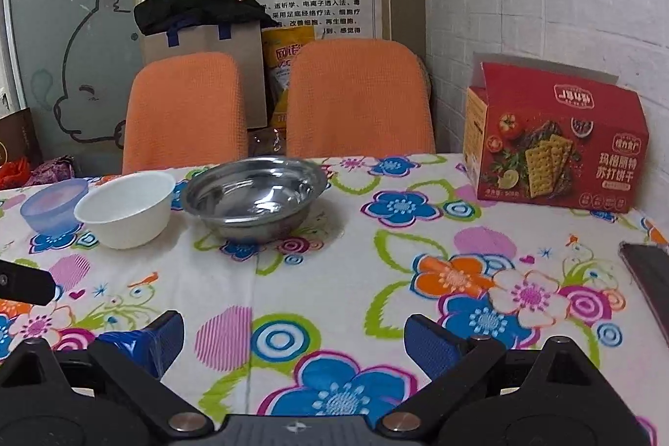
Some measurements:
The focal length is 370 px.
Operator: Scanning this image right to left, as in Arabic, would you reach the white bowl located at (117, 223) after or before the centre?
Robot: After.
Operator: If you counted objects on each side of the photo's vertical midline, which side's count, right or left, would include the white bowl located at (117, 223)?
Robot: Left.
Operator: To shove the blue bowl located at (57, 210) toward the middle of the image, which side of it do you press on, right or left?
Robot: Left.
